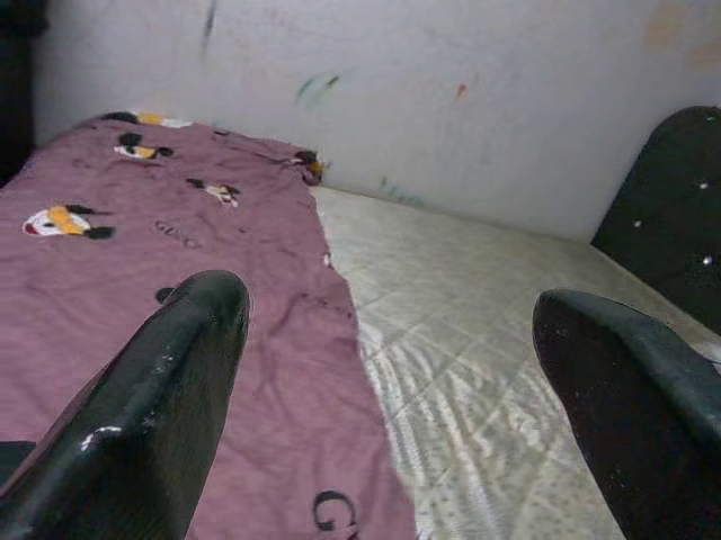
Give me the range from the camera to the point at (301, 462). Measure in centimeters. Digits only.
49.0

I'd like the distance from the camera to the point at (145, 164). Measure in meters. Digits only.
1.048

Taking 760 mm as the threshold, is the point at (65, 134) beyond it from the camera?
Yes.

